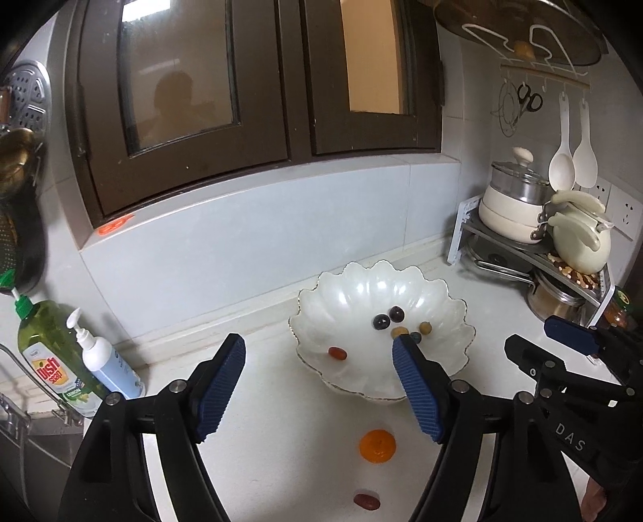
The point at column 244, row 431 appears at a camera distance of 28.2 cm.
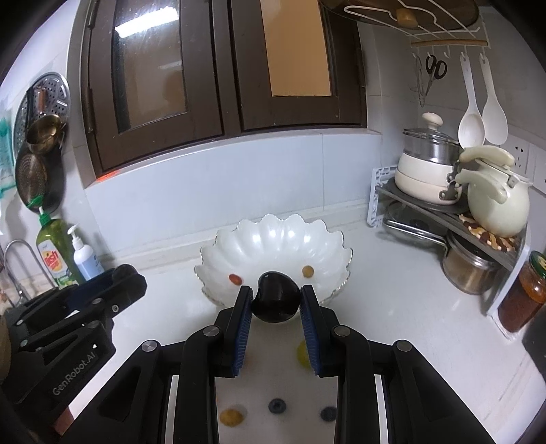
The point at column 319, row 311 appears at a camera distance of 9.4 cm.
